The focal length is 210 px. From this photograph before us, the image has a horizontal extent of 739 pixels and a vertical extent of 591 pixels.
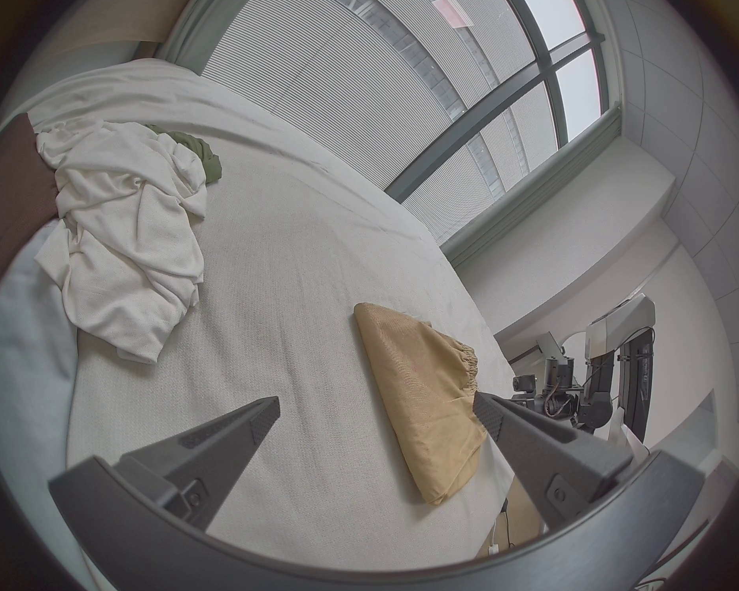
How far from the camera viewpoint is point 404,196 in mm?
1296

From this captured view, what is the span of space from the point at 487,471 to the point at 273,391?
40.8 centimetres

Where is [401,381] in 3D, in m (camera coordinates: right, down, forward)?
(0.038, 0.102, 0.231)

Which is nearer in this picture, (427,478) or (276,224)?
(427,478)

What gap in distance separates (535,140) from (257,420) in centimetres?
210.3

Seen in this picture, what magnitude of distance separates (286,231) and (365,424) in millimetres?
281

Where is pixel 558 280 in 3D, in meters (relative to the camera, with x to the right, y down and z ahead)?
(1.696, -0.138, 1.416)

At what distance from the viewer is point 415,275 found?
22.88 inches

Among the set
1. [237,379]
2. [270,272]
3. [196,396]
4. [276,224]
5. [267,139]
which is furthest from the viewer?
[267,139]

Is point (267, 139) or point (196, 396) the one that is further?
point (267, 139)

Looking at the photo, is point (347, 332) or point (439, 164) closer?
point (347, 332)

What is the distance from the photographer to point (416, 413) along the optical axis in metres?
0.212

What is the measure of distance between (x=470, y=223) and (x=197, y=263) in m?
1.852

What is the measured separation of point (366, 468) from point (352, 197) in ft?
2.129

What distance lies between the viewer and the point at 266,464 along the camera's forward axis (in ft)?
0.378

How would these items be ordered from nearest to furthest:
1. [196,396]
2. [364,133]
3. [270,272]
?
[196,396] < [270,272] < [364,133]

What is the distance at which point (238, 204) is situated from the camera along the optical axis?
0.803 feet

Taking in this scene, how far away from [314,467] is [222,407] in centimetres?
8.8

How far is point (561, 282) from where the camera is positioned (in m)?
1.403

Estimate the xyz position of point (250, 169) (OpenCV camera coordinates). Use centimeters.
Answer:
(-21.9, -23.1, 30.7)

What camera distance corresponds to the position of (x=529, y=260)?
5.221 feet

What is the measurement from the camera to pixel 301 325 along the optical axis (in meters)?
0.221

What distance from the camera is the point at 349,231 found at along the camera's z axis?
0.445 m
